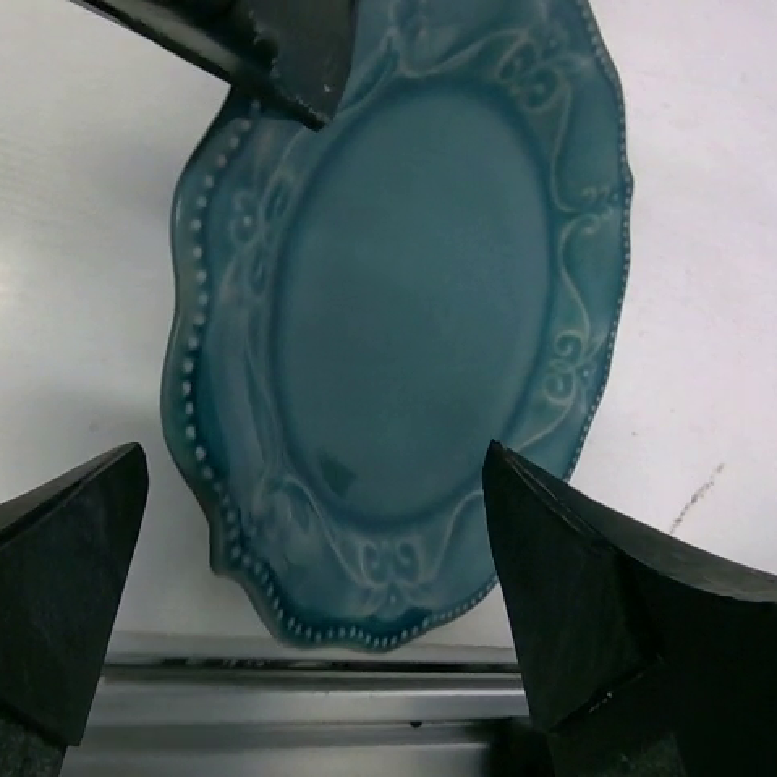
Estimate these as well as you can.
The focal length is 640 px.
Q1. how much left or right till im lined up with the plate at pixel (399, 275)
A1. Right by 0.023 m

Q2. Along the approach direction, how far is the plate past the fingertips?
A2. 0.061 m

